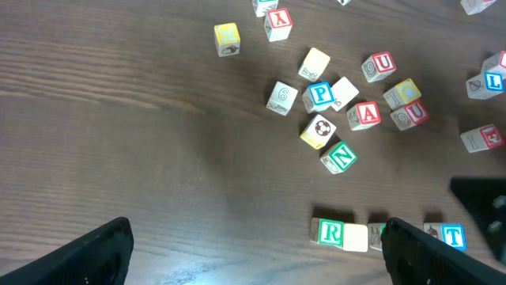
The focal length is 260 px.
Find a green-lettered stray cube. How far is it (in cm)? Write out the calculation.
Pixel: (337, 158)
Edge pixels: (328, 168), (350, 148)
Span in the image = √((350 - 328)² + (168 - 148)²) = 30 px
True span ≈ 3.8 cm
Depth = focal length × true span / span in the image = 260 × 3.8 / 30 = 32.9 cm
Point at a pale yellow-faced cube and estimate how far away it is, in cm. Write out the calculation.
Pixel: (227, 39)
Edge pixels: (224, 24), (230, 55)
Span in the image = √((230 - 224)² + (55 - 24)²) = 32 px
True span ≈ 4.1 cm
Depth = focal length × true span / span in the image = 260 × 4.1 / 32 = 33.3 cm
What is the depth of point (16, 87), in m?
0.322
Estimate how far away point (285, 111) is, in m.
0.339
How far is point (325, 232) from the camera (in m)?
0.299
